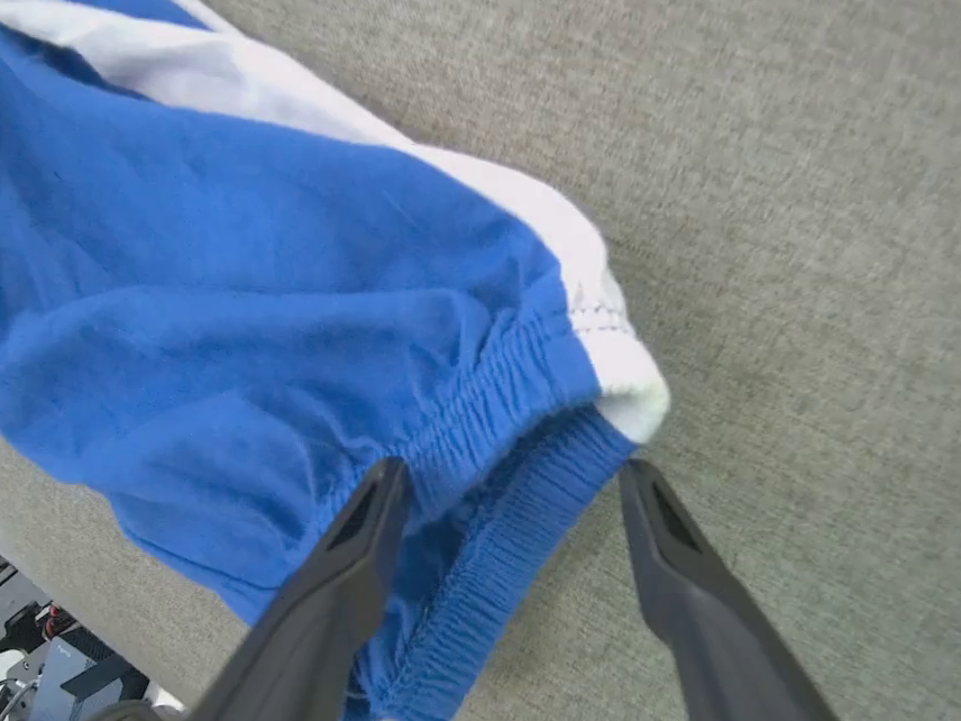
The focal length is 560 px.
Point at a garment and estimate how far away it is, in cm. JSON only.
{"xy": [193, 282], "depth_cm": 14.8}
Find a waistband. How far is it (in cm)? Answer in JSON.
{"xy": [484, 394], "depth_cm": 11.2}
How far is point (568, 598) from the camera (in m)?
0.144
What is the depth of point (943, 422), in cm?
11.8
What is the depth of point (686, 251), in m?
0.130
